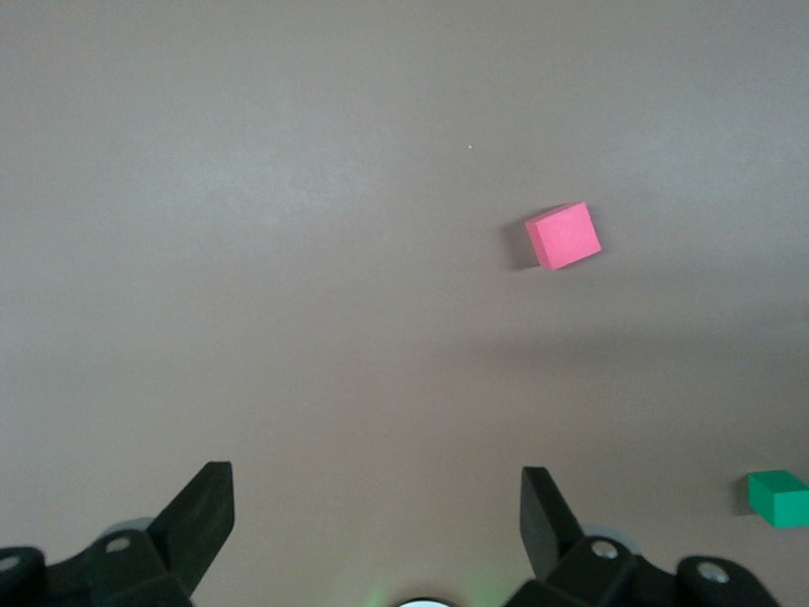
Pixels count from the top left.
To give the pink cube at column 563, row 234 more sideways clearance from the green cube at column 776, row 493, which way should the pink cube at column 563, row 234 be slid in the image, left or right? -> left
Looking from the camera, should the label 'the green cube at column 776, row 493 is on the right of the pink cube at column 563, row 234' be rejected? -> no
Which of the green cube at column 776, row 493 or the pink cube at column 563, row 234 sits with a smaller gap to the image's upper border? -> the pink cube
